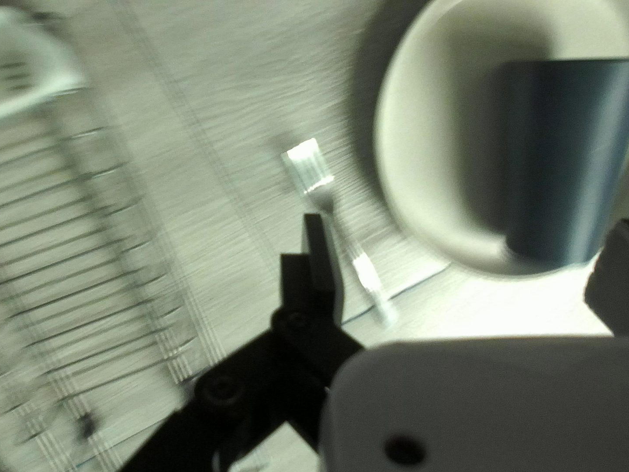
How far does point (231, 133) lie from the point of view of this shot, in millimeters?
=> 349
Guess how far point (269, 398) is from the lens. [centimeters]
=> 10.0
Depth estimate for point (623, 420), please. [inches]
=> 2.8
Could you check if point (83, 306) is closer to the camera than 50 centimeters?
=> yes
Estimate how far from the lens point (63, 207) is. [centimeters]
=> 33.3
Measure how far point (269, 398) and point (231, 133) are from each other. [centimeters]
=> 27.8
